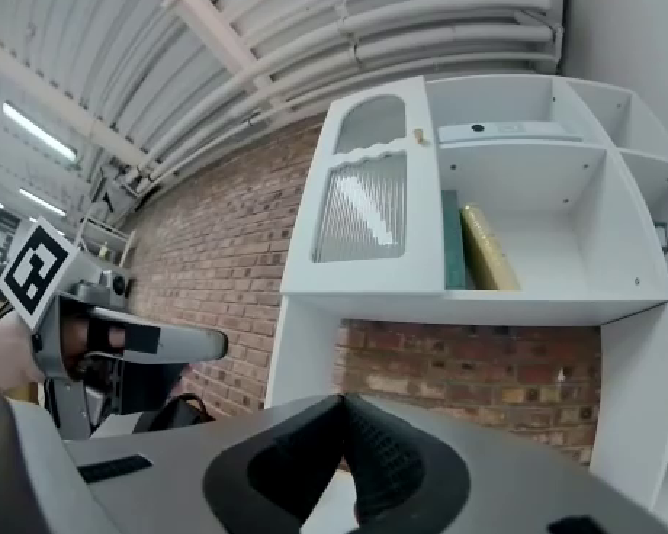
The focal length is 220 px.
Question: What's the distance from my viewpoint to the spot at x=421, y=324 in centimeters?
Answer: Approximately 60.8 cm

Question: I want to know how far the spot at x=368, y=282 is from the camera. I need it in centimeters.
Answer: Approximately 35.5 cm

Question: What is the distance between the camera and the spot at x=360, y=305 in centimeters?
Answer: Approximately 46.1 cm

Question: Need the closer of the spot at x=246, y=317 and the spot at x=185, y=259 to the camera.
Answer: The spot at x=246, y=317

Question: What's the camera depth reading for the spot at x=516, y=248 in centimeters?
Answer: Approximately 48.6 cm

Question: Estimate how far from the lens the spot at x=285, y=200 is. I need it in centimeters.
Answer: Approximately 109.4 cm

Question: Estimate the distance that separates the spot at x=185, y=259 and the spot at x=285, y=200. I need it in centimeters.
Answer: Approximately 91.6 cm

